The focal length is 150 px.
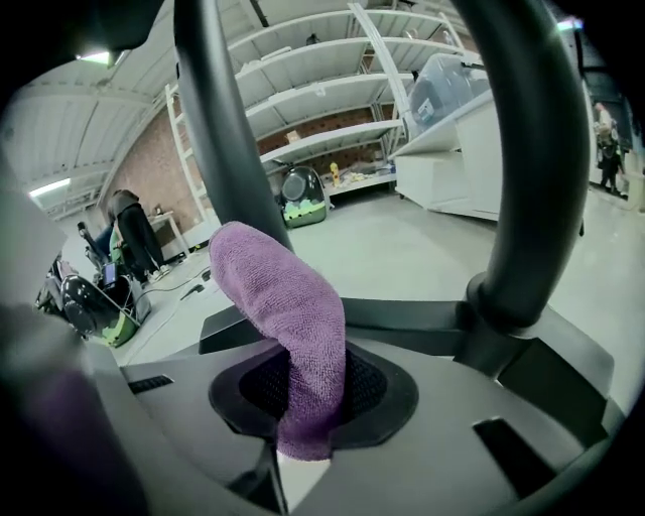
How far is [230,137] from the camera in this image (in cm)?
8.1

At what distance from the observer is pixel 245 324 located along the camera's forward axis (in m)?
0.13

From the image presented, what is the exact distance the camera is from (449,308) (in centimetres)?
9.9

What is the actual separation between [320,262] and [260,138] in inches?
73.24

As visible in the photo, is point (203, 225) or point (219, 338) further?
point (203, 225)

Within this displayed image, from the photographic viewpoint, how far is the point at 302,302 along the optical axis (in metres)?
0.09

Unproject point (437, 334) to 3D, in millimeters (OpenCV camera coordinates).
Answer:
(87, 56, 90)

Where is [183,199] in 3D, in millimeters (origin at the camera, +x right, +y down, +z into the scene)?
(-2148, -949, 1837)

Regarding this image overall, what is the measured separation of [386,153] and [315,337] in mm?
2042

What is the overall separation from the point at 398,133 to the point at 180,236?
332.3 cm

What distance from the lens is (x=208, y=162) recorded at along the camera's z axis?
0.08m

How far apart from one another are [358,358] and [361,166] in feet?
6.40

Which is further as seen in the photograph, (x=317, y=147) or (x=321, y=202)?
(x=317, y=147)

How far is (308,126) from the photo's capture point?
4.694ft

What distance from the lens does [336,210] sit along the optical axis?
1.27 m

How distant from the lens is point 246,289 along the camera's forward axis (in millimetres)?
95

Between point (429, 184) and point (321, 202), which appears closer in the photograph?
point (429, 184)

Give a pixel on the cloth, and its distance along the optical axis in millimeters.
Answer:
(286, 312), 88 millimeters
